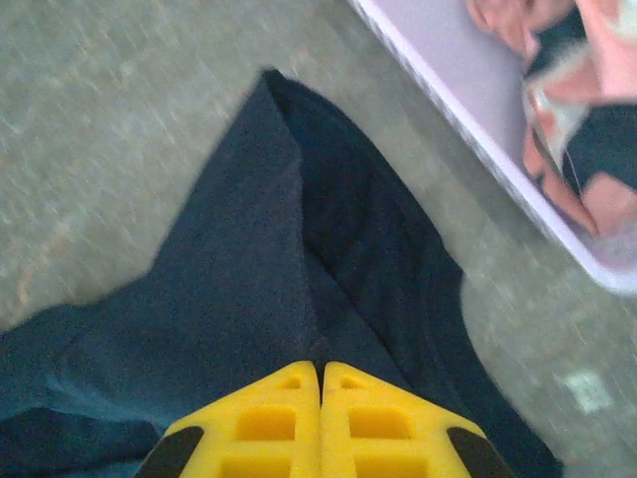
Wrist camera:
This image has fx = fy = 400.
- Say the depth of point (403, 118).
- ~26.3 cm
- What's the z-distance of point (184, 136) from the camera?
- ~30.4 cm
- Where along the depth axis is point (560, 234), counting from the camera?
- ~17.8 cm
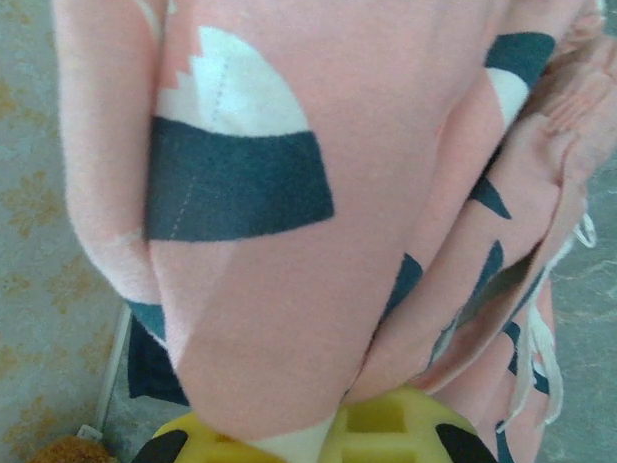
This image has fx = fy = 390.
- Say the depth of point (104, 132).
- ~5.4 cm
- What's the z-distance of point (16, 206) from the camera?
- ~32.7 cm
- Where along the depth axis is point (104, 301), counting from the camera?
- ~43.4 cm
